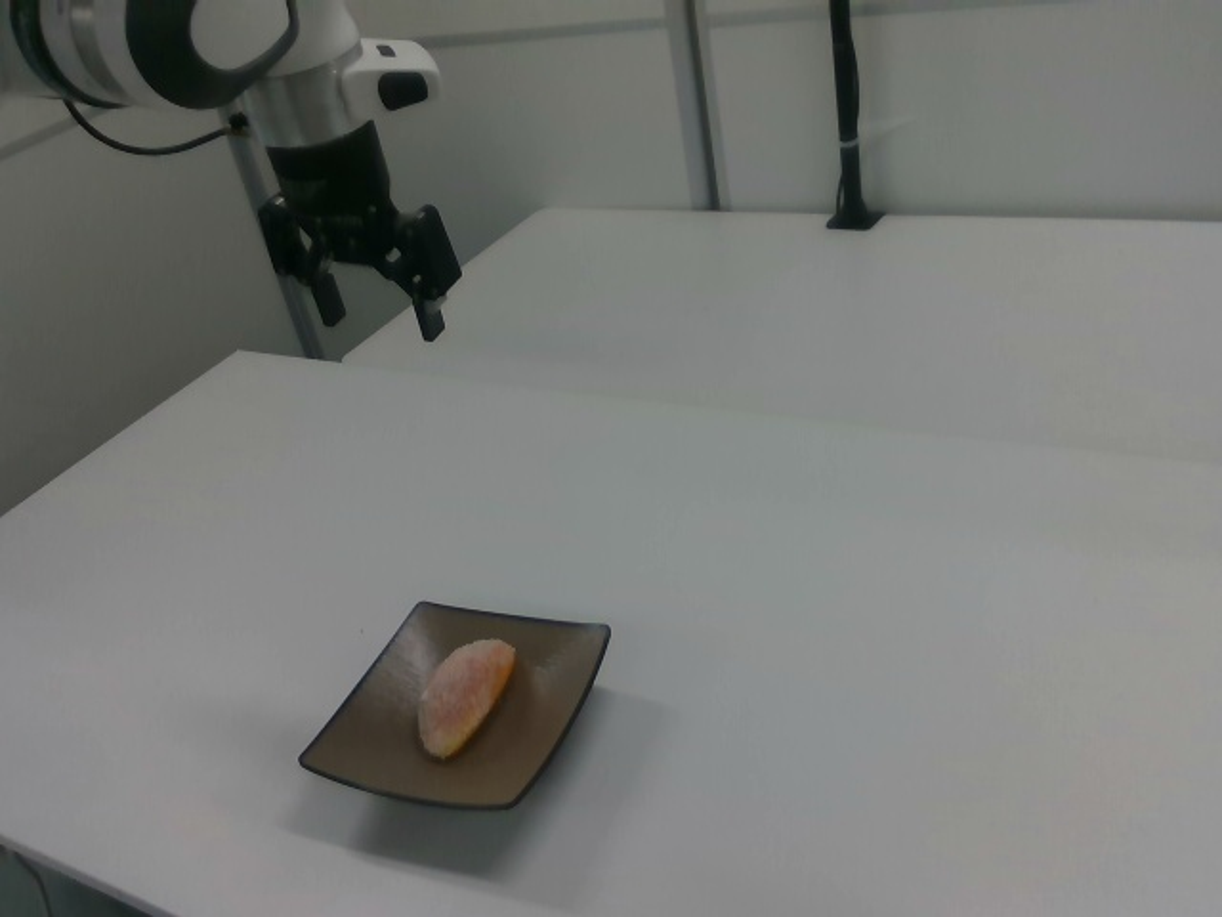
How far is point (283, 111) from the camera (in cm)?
73.7
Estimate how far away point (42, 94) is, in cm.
69.4
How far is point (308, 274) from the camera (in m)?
0.872
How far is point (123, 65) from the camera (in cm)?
63.3
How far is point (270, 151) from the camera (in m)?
0.786
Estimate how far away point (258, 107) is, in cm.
74.0
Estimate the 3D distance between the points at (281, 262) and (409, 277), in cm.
11.4
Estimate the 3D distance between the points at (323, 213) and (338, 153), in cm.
4.4
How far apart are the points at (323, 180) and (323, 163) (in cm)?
1.2
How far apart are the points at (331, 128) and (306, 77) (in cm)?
3.7
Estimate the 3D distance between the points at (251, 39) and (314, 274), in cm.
23.5
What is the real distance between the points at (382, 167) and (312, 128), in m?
0.068
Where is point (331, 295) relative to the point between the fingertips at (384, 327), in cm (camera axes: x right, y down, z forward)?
-4.2, -2.6, 0.4
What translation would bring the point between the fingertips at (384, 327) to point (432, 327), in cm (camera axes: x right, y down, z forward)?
4.2, 0.4, -3.2
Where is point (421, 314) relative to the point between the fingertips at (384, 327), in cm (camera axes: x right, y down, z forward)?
3.5, -0.5, -4.2
